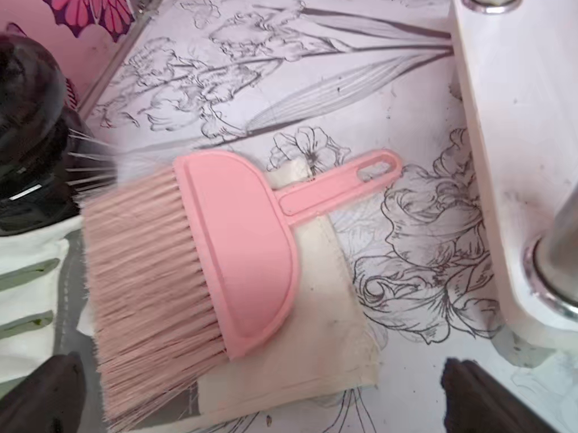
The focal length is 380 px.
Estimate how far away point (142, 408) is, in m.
0.176
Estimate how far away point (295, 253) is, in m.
0.208
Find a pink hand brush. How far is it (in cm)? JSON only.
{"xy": [192, 258], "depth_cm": 21.3}
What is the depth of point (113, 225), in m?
0.226
